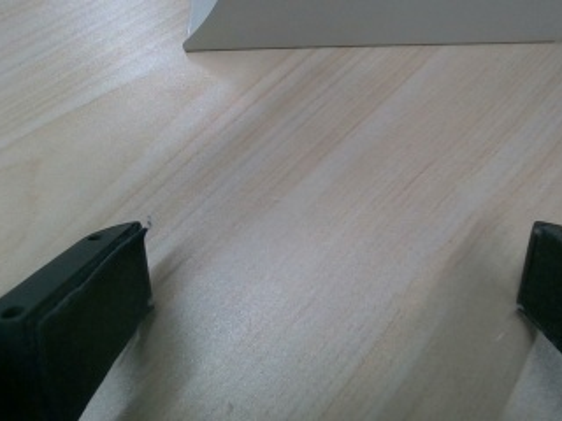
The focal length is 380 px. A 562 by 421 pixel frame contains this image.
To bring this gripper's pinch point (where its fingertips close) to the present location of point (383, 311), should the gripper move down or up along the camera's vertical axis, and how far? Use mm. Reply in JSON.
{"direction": "down", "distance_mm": 18}

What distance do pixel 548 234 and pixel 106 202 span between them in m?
0.11

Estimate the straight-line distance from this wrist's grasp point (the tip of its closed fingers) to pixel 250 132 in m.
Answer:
0.04

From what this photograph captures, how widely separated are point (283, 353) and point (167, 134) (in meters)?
0.08

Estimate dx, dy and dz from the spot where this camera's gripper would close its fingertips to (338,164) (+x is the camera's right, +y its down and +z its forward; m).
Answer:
(0.004, -0.022, 0.005)

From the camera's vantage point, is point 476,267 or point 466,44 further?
point 466,44

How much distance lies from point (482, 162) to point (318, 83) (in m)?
0.06

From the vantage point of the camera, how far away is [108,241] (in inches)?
2.96

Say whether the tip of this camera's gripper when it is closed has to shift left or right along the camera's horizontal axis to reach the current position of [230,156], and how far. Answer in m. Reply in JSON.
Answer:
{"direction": "left", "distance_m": 0.029}

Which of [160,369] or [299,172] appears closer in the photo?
[160,369]

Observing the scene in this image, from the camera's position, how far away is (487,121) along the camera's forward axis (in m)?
0.12

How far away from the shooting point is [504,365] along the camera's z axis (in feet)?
0.29

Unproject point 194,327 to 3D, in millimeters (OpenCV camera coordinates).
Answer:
(-22, 29, 97)

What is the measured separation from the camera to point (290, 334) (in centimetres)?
9.5

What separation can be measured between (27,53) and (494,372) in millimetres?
183

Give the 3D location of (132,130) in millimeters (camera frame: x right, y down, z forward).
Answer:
(-48, -26, 126)

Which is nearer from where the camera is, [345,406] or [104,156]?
[345,406]

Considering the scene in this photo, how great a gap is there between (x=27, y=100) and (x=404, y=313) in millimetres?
140

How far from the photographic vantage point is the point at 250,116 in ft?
0.42

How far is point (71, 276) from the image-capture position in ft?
0.21

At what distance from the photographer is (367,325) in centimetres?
9.6

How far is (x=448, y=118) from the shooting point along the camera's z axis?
0.408ft

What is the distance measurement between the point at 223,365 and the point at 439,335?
54 millimetres

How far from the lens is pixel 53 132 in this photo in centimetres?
12.6

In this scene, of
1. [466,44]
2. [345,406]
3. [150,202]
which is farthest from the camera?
[466,44]

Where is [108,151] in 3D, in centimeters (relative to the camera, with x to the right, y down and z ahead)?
(-5.5, -1.9, 12.2)

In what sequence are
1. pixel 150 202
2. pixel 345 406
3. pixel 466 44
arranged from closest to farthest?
pixel 345 406 → pixel 150 202 → pixel 466 44
